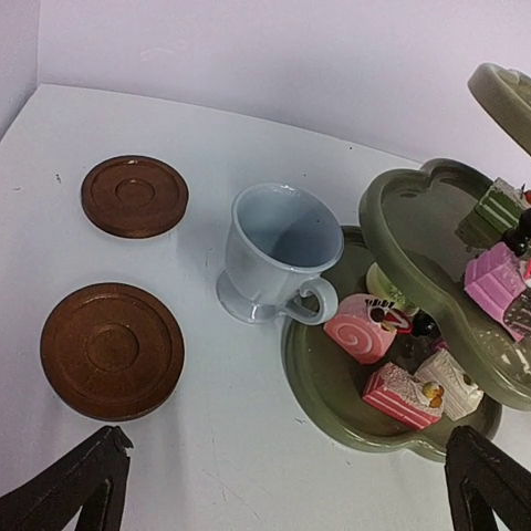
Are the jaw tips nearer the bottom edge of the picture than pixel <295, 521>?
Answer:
No.
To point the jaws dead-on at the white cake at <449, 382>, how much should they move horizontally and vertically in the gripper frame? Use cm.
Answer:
14.7 centimeters right, then 14.8 centimeters down.
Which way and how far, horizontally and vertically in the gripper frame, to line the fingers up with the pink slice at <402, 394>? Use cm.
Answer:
9.3 centimeters right, then 13.5 centimeters down.
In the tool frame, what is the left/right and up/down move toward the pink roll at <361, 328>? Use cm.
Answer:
6.0 centimeters right, then 9.7 centimeters down.
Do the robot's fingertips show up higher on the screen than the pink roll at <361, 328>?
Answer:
No.
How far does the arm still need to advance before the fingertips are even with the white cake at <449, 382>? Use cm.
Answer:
~17.1 centimeters.
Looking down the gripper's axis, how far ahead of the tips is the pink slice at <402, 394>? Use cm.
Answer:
~14.9 centimeters.
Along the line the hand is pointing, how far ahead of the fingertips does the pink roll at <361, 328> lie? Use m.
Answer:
~0.192 meters.
